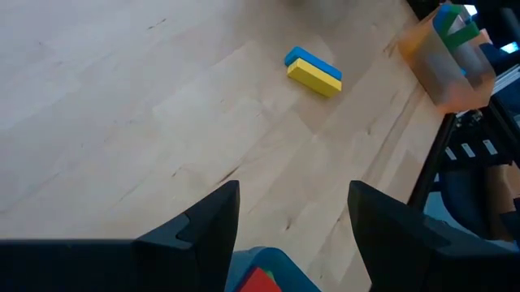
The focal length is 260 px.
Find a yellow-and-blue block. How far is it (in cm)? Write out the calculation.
Location: (309, 70)
Opposite edges: (286, 57), (341, 89)
Apparent size = √((341 - 286)² + (89 - 57)²) = 64 px
Physical size ≈ 8.3 cm
Distance = focal length · physical size / apparent size = 260 · 8.3 / 64 = 33.7 cm
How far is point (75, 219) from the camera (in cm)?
20.3
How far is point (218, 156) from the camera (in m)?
0.271
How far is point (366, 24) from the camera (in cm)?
45.4
